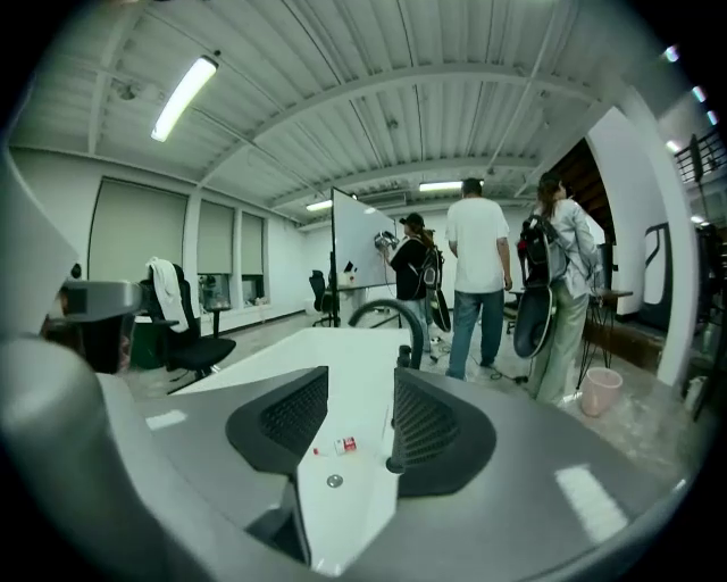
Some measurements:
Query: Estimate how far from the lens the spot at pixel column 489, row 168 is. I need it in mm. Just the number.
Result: 2003
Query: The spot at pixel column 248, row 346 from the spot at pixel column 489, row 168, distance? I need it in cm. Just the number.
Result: 468.3
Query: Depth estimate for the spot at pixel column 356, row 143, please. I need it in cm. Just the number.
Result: 202.0
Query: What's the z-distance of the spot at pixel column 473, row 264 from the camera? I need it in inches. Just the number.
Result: 47.6
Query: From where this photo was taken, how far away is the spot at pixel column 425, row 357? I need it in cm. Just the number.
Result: 173.2
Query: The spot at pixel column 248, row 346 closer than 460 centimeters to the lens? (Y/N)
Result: Y
